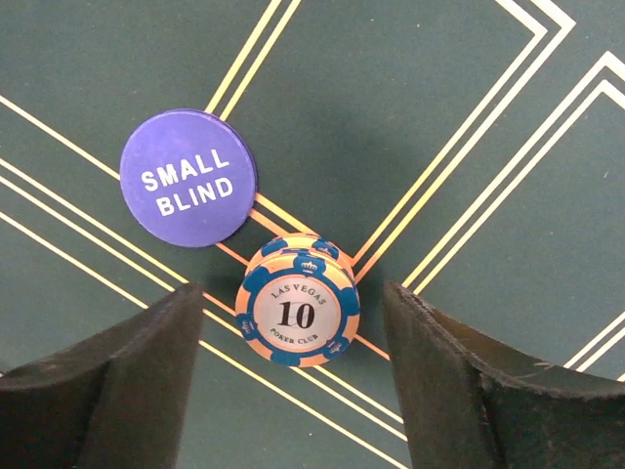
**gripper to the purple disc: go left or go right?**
left

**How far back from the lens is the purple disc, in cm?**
14.3

